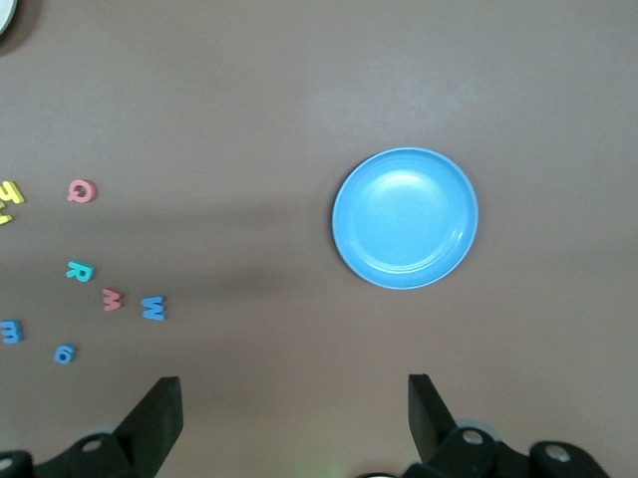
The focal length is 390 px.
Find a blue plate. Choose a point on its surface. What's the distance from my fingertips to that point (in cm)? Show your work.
Where the fingertips would meet: at (295, 380), depth ~ 16.4 cm
Blue plate: at (405, 218), depth ~ 54.5 cm
Forward = object depth - fingertip depth = 54.5 - 16.4 = 38.1 cm
Right of the fingertips ~ 13.0 cm
Down from the fingertips ~ -9.1 cm
Straight-line distance = sqrt(forward**2 + right**2 + down**2) = sqrt(38.1**2 + 13.0**2 + (-9.1)**2) = 41.3 cm
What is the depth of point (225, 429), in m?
0.636
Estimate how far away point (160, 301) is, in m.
0.579
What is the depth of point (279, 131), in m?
0.526
